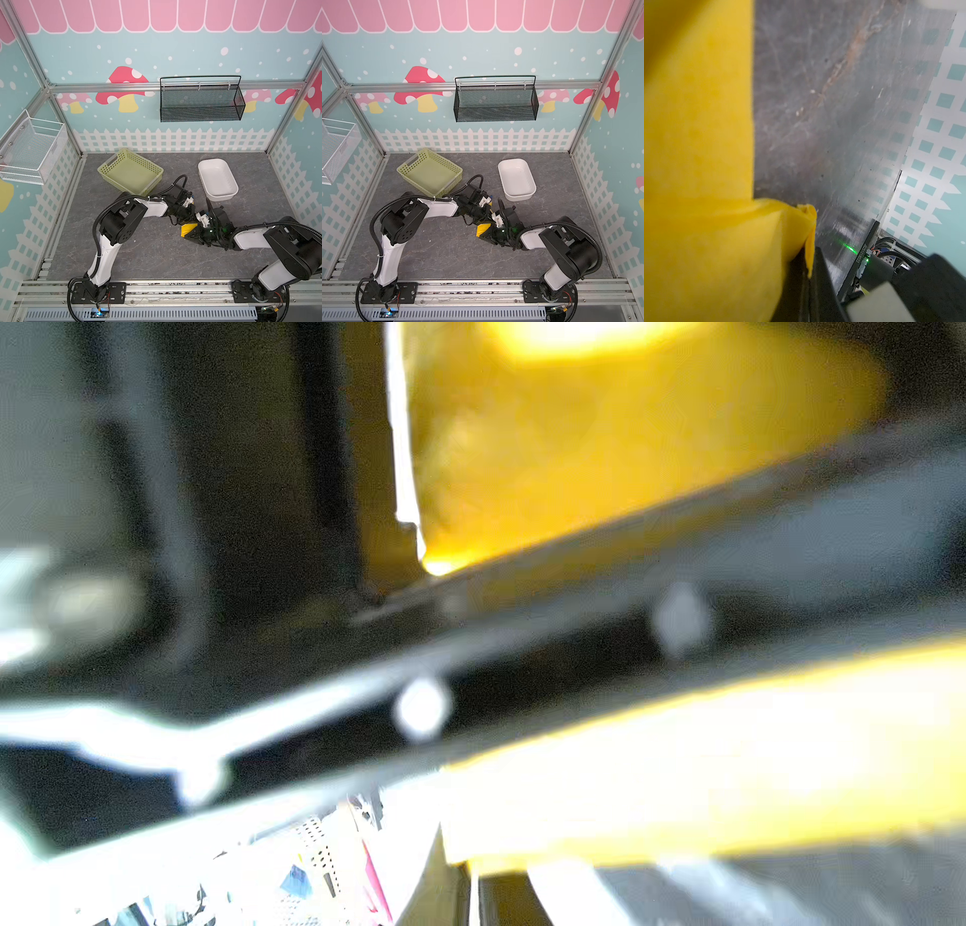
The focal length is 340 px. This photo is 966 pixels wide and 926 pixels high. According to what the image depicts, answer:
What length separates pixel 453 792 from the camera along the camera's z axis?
70mm

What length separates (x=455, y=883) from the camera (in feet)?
0.206
